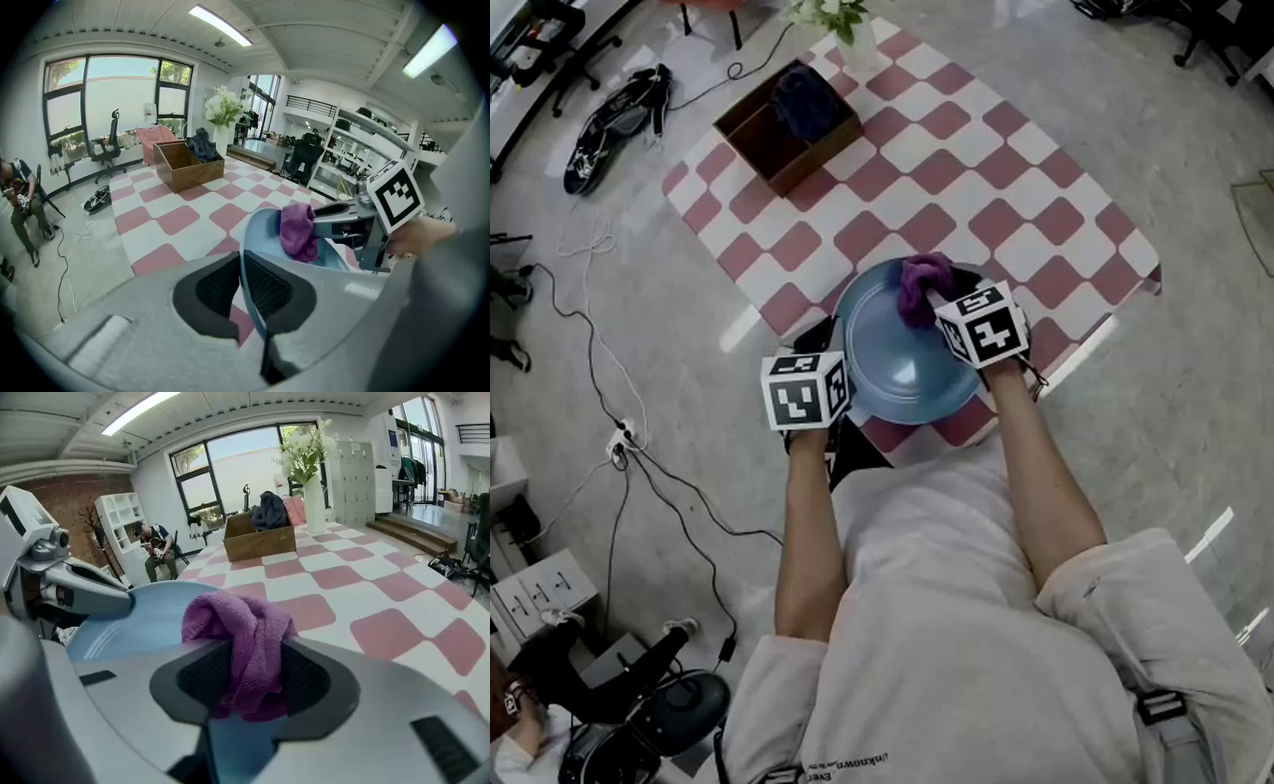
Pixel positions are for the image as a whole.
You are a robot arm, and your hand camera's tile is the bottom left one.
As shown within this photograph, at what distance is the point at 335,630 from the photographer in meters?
0.150

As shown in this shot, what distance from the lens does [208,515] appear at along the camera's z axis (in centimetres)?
309.5

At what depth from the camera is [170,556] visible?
200.2 cm

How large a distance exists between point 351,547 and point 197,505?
3557 mm

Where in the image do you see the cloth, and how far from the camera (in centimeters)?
(247, 645), 8.9 centimeters

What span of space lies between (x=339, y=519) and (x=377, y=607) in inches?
124.94

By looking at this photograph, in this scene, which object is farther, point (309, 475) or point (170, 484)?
point (170, 484)

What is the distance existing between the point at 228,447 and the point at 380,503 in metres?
3.551

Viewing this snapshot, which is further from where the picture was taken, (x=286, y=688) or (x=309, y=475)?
(x=309, y=475)

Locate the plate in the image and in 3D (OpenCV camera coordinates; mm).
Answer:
(141, 617), at (-122, 37, 149)

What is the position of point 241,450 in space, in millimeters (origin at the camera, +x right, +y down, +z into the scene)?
(-139, -2916, 2186)

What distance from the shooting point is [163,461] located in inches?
85.98

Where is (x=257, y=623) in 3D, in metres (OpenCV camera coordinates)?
(0.009, 0.025, 0.100)

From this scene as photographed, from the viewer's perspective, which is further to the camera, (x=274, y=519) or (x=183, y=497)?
(x=183, y=497)

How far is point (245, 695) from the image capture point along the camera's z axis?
9.4 centimetres

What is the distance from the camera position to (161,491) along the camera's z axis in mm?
2577

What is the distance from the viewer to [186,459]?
7.640ft

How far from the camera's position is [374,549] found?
25.4cm

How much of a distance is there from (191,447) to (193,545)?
232.8 centimetres
